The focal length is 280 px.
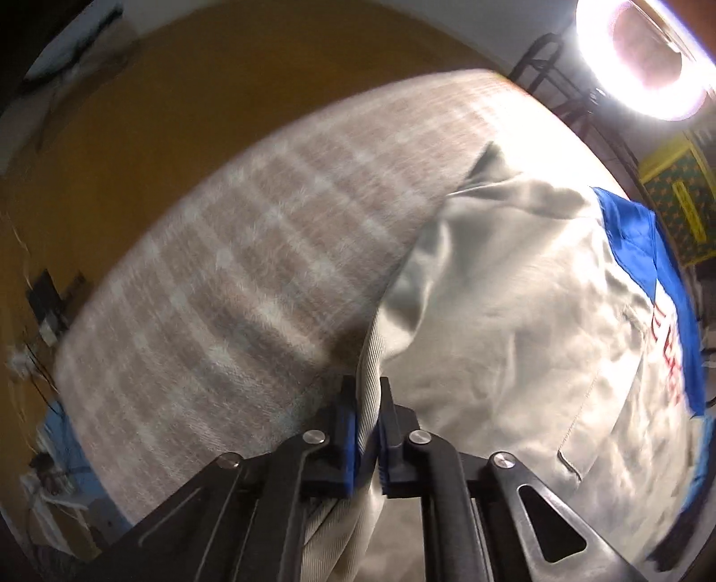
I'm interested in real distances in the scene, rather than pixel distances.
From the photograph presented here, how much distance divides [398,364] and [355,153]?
0.491 ft

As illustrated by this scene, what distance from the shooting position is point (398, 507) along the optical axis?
118 mm

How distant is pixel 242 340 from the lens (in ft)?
0.47

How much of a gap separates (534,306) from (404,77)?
0.27 m

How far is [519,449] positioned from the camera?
5.05 inches

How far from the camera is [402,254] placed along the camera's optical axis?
16.1 cm

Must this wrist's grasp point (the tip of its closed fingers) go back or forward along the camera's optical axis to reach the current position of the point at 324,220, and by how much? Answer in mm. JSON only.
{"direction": "forward", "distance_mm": 32}

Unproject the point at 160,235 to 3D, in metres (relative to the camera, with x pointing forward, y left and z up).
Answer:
(0.155, 0.144, 0.054)

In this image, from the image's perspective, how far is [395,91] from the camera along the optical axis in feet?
0.68

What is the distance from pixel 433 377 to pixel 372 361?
0.04 metres

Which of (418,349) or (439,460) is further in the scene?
(418,349)

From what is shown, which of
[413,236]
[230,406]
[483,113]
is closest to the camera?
[230,406]

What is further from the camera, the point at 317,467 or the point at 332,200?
the point at 332,200

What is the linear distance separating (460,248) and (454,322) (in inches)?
1.79

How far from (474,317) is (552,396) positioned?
7.8 cm

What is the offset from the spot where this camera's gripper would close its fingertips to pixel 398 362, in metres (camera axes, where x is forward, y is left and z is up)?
(0.012, -0.018, 0.010)

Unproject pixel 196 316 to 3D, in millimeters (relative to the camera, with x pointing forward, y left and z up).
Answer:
(141, 96, -3)

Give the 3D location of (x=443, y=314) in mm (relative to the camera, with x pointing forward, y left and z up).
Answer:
(148, -46, -2)

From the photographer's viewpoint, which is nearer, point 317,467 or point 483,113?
point 317,467

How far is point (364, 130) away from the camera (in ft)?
0.61

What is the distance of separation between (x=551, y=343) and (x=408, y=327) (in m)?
0.10

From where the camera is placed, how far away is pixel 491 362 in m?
0.14

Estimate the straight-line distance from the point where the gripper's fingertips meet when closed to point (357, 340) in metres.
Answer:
0.03

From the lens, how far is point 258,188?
16.4 centimetres

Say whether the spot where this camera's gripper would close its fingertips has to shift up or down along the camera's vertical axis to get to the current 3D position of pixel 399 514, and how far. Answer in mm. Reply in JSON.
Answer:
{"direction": "down", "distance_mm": 72}

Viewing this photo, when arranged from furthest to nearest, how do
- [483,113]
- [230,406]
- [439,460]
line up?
[483,113] > [230,406] > [439,460]

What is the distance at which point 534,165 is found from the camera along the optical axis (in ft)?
0.67
